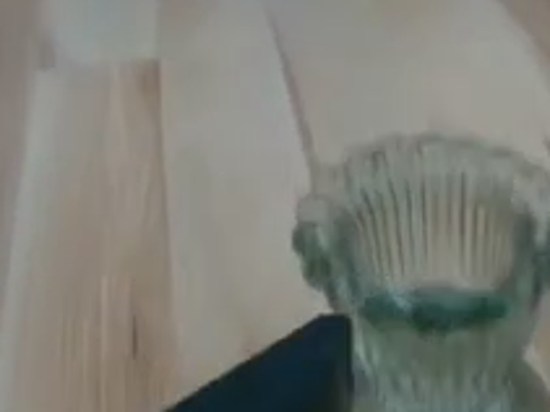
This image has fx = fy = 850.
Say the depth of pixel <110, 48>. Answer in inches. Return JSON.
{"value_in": 14}
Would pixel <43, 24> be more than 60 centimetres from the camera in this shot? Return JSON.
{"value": false}
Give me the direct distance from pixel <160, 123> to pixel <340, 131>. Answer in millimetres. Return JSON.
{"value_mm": 65}
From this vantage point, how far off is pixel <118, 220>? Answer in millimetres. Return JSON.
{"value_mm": 279}
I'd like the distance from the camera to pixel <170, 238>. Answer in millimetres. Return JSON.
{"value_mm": 269}
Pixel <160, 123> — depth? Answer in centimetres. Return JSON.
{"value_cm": 32}
